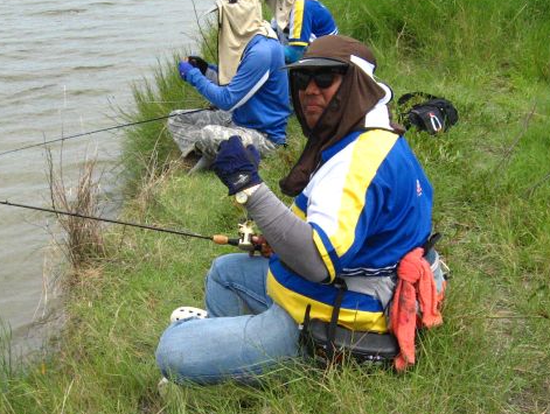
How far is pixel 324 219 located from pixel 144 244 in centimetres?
244

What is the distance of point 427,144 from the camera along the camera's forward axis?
207 inches

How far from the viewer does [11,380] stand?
366cm

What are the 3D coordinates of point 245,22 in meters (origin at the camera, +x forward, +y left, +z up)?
(5.89, 0.20, 1.30)

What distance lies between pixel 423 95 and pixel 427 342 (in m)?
2.99

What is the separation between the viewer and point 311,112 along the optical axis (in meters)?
3.01

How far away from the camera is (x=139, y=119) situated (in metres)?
7.22

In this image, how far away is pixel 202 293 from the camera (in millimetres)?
4231

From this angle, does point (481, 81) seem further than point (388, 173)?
Yes

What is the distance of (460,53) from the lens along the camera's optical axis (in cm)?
694

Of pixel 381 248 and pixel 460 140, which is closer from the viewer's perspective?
pixel 381 248

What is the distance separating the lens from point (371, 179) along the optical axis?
276cm

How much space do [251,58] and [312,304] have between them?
316cm

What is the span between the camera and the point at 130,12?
36.3 ft

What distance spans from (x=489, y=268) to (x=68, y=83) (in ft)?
19.1

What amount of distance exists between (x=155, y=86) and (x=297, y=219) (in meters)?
5.42

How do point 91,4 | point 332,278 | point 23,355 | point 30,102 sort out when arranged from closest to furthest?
point 332,278 → point 23,355 → point 30,102 → point 91,4

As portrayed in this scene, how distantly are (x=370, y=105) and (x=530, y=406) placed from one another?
1240 mm

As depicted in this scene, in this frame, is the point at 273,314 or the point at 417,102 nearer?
the point at 273,314

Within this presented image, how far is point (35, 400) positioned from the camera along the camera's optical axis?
3.46m

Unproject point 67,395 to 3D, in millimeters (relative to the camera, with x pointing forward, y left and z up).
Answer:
(3237, 816, -744)

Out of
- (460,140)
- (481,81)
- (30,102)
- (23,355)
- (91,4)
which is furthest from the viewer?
(91,4)

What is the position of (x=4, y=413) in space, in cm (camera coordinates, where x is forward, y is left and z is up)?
(338, 111, -85)
